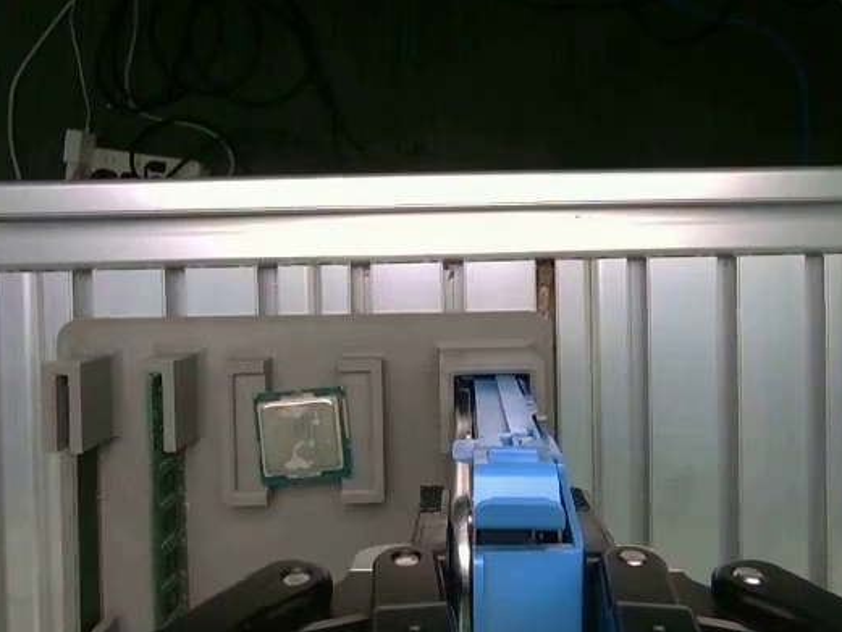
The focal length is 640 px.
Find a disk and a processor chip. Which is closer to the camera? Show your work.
Disk: at (519, 497), depth ≈ 12.4 cm
Processor chip: at (303, 437), depth ≈ 25.6 cm
Compare the depths: 12.4 < 25.6
Closer to the camera: disk
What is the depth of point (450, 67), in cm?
110.5
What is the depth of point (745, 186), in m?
0.280
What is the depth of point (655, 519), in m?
0.281
